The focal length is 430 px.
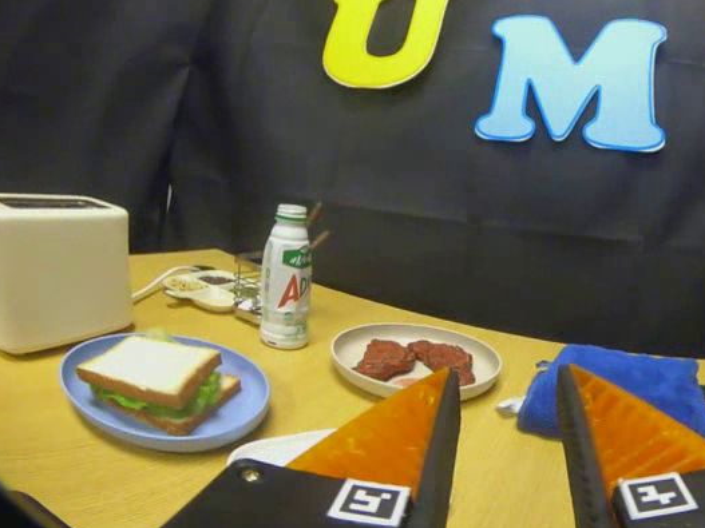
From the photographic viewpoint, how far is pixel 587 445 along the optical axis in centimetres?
8.7

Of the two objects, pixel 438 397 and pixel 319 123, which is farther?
pixel 319 123

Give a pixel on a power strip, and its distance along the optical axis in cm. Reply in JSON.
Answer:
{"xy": [205, 288], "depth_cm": 72.6}

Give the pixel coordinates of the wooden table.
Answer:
(35,463)

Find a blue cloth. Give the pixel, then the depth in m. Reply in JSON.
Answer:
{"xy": [656, 378], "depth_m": 0.327}

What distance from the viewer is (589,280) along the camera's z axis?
653 millimetres

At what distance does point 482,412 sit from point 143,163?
3.639 feet

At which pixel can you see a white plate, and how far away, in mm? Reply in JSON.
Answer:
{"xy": [483, 360], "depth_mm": 518}

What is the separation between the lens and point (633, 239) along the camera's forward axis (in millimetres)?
605

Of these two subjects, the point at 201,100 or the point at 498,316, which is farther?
the point at 201,100

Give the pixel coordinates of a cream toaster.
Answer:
[43,269]

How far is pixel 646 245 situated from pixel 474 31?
1.914ft

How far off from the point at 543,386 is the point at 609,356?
8.6 centimetres

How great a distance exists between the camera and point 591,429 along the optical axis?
95 millimetres

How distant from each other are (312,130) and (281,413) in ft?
2.325

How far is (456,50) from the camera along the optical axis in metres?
0.733

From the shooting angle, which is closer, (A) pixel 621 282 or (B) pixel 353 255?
(A) pixel 621 282

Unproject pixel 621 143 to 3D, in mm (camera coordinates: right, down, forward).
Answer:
(443, -225, 590)

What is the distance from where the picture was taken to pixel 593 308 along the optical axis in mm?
656

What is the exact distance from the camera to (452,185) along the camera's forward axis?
75.9 cm

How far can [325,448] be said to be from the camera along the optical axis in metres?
0.106

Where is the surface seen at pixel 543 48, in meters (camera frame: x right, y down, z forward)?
(0.331, -0.453, 0.638)

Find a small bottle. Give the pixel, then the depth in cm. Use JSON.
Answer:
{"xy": [286, 277], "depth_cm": 53.5}
